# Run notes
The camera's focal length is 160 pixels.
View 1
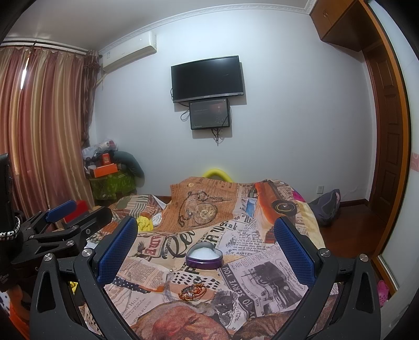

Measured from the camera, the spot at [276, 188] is 90.2 cm away.
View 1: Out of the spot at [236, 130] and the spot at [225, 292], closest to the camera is the spot at [225, 292].
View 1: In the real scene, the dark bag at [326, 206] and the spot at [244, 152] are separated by 102.8 cm, point to point.
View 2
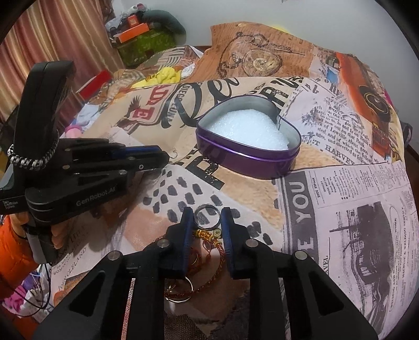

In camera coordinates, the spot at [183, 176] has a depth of 15.2 cm.
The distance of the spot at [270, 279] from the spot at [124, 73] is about 109.1 cm.
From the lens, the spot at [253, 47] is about 39.7 cm away.
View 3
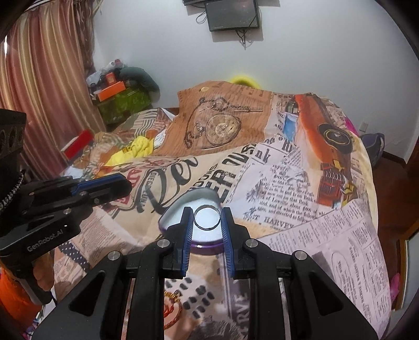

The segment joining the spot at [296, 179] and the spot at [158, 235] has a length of 26.0 cm.
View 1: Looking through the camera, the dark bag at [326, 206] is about 122.9 cm away.
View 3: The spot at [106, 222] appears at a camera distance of 25.4 cm.
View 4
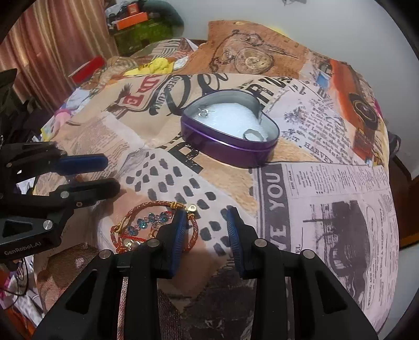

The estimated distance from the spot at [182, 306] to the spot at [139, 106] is 27.9 cm.
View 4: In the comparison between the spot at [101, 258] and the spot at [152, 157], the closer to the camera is the spot at [101, 258].
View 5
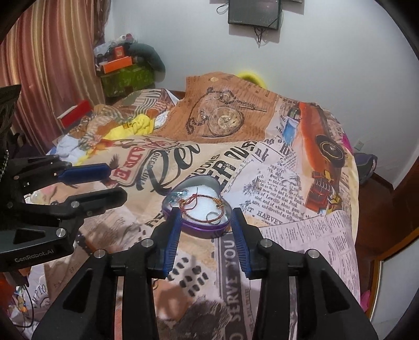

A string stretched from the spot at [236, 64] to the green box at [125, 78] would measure 102.2 cm.
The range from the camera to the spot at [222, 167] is 31.5 cm.
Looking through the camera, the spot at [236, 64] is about 115.0 cm away.
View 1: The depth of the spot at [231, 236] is 52.3 cm.
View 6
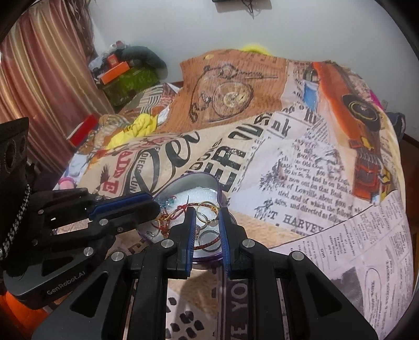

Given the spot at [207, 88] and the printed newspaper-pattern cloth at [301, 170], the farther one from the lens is the spot at [207, 88].
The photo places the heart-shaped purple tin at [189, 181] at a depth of 18.8 cm.
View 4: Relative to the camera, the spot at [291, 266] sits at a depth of 6.2 cm.
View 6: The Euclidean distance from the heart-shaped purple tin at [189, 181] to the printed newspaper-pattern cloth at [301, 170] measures 14.1 cm.
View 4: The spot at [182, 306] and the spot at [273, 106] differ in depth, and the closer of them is the spot at [182, 306].
